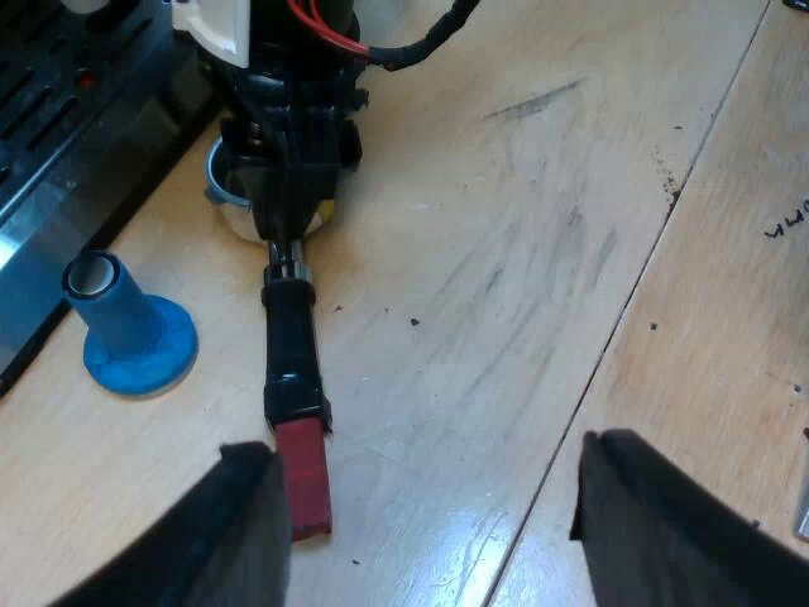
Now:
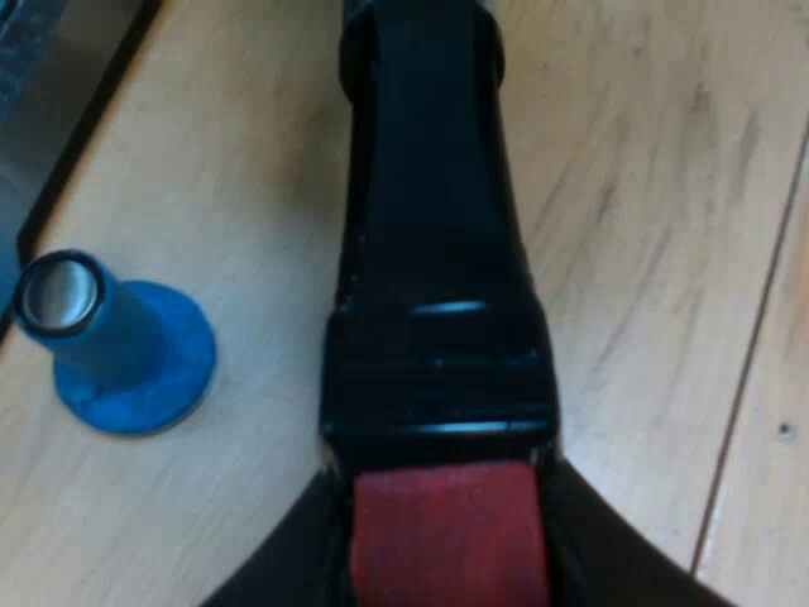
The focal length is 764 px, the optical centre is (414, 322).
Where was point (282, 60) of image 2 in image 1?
hidden
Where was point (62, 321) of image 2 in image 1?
[89, 292]
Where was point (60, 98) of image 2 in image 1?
[124, 171]
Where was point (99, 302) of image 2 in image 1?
[113, 283]
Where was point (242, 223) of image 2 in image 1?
[233, 268]
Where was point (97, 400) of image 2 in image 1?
[107, 364]
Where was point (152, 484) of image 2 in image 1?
[135, 433]
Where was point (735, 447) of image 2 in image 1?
[559, 457]
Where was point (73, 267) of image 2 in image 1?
[104, 262]
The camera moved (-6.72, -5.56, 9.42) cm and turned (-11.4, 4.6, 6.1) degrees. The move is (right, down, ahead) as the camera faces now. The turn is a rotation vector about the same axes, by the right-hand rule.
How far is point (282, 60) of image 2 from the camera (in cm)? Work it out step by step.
Match in image 1: hidden, so can't triangulate
Depth by eye ≈ 29.4 cm
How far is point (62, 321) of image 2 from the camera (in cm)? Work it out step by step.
Match in image 1: (89, 292)
Lens distortion: small
Without the rotation = (89, 292) rotated by (11.4, -4.6, -6.1) degrees = (-5, 173)
Disparity in y = 173 − 321 = -148 px
Pixels from centre = 173 − 322 = -149 px
Depth = (focal length × move down − pixels from centre × move ahead) ÷ disparity = (764 × (-5.56) − (-149) × 9.42) ÷ (-148) = (-4247.84 − (-1403.58)) ÷ (-148) = -2844.26 ÷ (-148) = 19.2 cm
